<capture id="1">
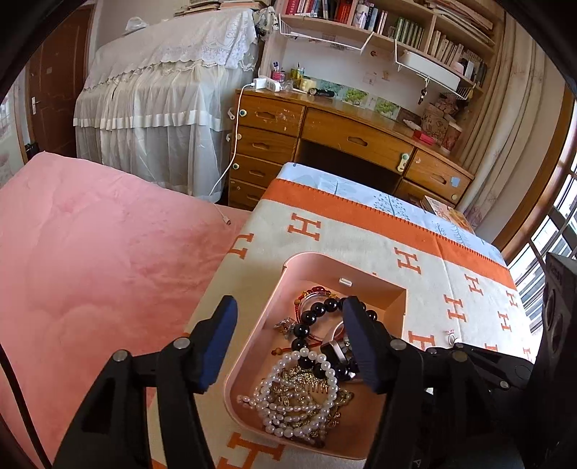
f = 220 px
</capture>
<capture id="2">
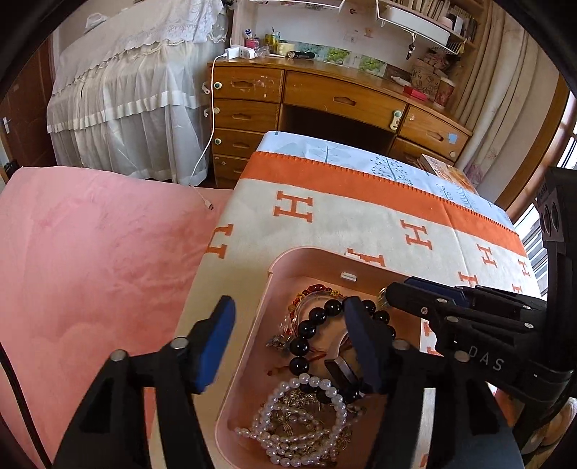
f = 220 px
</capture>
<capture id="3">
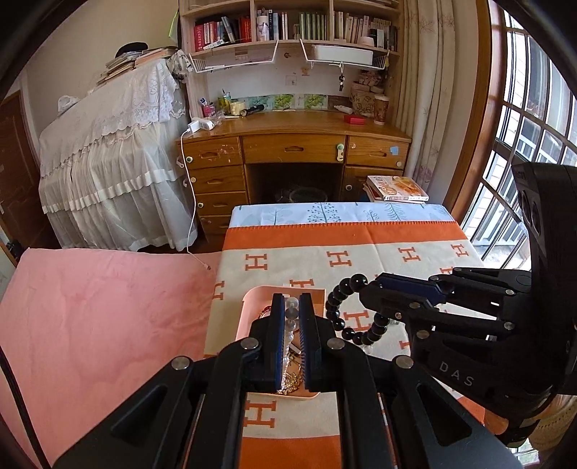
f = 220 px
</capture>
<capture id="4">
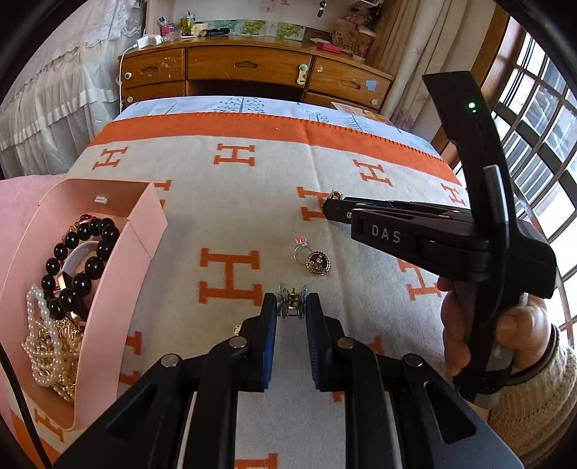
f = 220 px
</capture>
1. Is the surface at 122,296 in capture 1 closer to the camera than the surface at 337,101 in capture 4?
yep
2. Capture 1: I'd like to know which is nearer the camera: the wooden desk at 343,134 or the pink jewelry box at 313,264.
the pink jewelry box
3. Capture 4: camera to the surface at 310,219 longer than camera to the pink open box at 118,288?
yep
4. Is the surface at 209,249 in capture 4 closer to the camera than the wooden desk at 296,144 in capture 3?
yep
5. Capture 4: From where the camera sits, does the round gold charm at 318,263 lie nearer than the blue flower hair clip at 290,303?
nope
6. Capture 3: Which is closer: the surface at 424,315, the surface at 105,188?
the surface at 424,315
